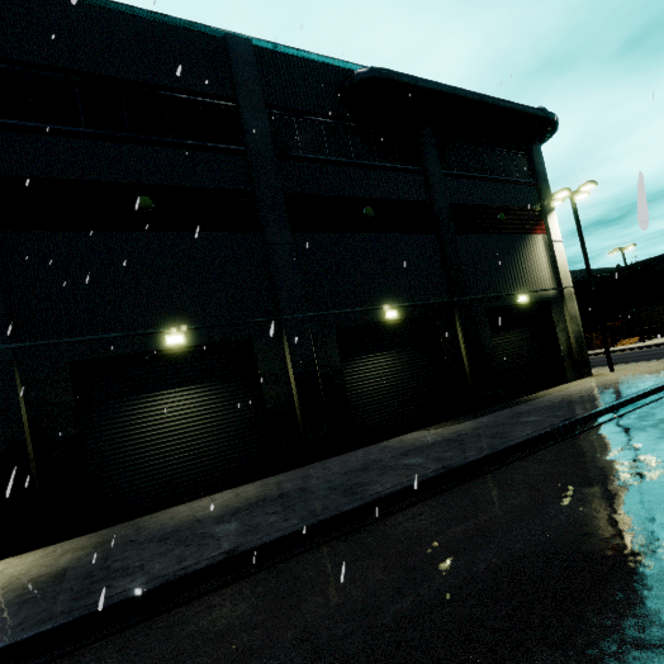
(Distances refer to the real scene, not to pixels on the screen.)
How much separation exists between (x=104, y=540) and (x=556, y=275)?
74.0 ft

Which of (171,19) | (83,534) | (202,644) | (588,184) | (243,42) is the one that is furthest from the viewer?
(588,184)

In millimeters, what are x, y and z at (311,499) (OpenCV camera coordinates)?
(-455, 3794, 8854)

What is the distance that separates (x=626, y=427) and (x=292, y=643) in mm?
10335

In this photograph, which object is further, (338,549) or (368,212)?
(368,212)

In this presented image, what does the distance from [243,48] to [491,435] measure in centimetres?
1539

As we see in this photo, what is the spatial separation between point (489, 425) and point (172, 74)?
1539 cm

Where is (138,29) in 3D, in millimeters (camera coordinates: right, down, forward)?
(-5977, -9326, 13606)

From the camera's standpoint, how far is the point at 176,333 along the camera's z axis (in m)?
12.1

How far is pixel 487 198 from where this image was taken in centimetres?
2005

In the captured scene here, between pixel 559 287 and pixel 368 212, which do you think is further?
pixel 559 287

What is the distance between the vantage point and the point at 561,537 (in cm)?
535

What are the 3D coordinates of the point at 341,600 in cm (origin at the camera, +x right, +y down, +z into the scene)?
(13, 346, 497)

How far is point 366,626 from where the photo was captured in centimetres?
431

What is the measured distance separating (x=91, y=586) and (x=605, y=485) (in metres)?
8.92

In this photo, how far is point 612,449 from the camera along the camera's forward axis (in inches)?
346

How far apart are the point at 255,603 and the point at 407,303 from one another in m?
12.5

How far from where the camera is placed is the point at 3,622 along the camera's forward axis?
5831 millimetres

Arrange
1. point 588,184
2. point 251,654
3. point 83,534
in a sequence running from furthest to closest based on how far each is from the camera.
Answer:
point 588,184
point 83,534
point 251,654

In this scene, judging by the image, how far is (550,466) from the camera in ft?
27.8

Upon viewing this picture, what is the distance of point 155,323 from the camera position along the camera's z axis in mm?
11959

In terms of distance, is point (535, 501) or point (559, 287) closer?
point (535, 501)

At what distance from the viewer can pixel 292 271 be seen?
1410cm
